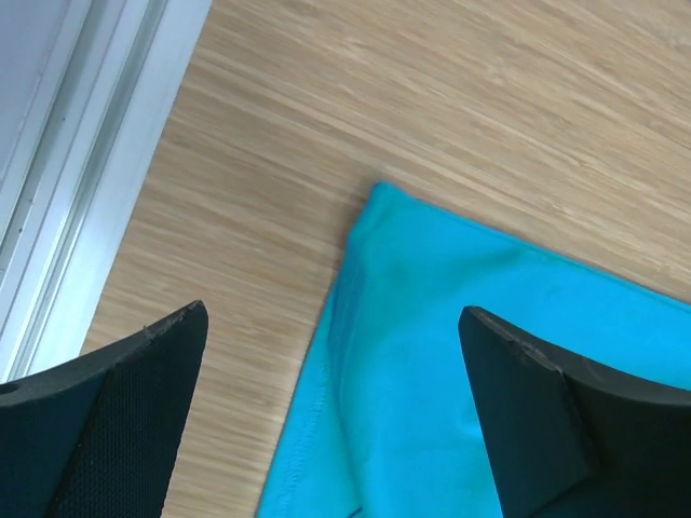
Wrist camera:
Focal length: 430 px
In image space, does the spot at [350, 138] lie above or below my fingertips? above
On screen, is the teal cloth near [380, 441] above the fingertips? no
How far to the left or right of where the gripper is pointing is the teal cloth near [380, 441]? 0.02 m to the right
